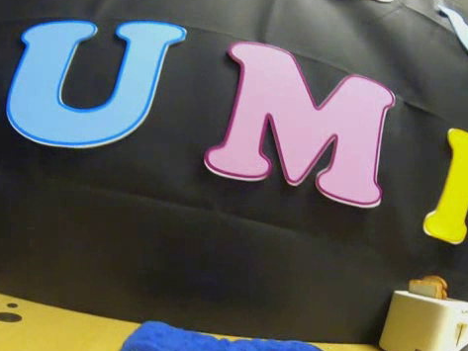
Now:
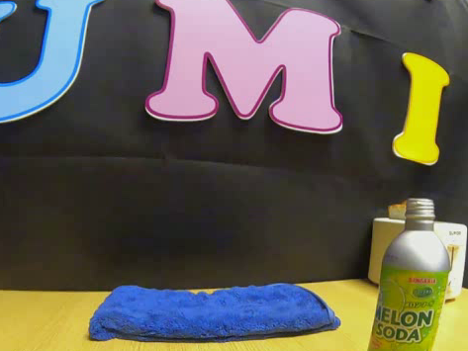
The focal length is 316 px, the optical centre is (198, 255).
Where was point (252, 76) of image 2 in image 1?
[306, 143]
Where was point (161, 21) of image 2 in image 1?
[230, 73]
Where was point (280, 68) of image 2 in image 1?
[332, 138]
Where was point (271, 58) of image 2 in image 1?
[326, 127]
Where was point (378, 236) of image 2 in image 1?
[396, 309]
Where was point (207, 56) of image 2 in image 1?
[268, 117]
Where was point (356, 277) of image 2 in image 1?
[367, 343]
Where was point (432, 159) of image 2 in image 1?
[459, 238]
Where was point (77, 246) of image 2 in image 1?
[116, 276]
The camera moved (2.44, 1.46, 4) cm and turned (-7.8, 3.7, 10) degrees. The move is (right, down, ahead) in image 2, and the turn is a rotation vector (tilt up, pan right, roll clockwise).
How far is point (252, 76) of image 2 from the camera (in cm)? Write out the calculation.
In image 1: (306, 143)
Lens distortion: too large to triangulate
Depth ≈ 44.8 cm
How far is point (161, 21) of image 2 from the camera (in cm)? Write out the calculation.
In image 1: (230, 73)
Lens distortion: too large to triangulate
Depth ≈ 40.4 cm
